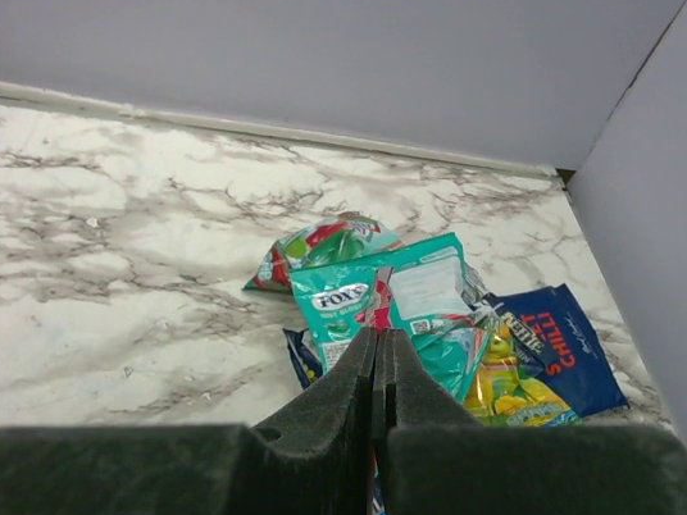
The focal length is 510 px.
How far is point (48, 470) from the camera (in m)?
0.03
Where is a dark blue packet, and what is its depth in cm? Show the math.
Pixel: (578, 376)
Edge pixels: (527, 292), (593, 412)
Span in pixels = √((593 - 527)² + (412 - 292)²) = 137 px
Physical span ≈ 12.4 cm
Distance from the camera = focal length × physical span / span in pixels = 510 × 12.4 / 137 = 46.2 cm
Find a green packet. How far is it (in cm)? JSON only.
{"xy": [331, 292], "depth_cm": 38.2}
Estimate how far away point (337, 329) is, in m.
0.36
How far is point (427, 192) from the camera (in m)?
0.57
